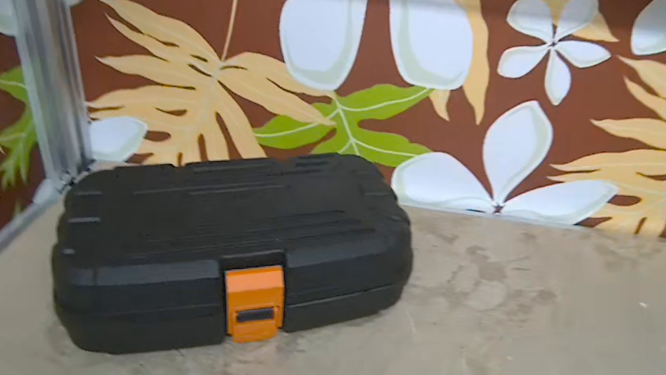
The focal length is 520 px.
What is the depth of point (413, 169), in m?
0.539
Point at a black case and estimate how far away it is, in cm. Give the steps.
Pixel: (155, 226)
Edges: (52, 264), (410, 242)
Size in the image = sqrt((410 - 52)^2 + (264 - 242)^2) = 359 px
Actual size: about 22.4 cm
Depth = focal length * actual size / size in the image = 520 * 22.4 / 359 = 32.4 cm
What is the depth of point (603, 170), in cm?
52.0
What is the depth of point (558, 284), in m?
0.441
